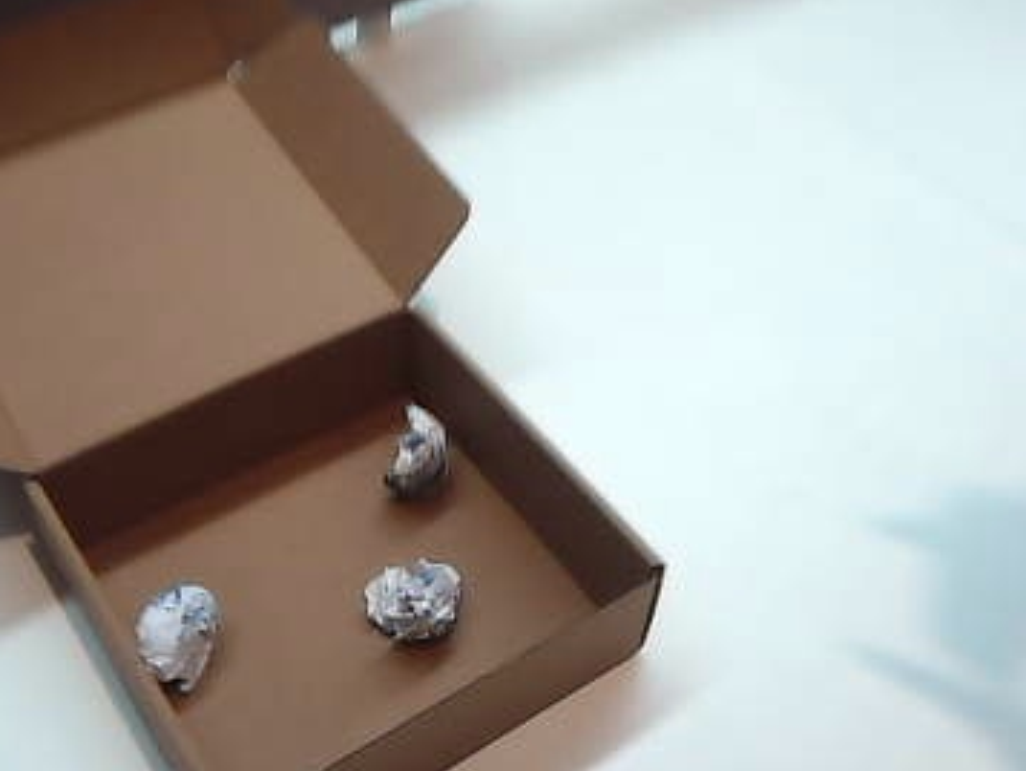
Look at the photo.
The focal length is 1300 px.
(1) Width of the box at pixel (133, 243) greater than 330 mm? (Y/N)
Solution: N
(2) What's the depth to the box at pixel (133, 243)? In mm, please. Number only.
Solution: 644
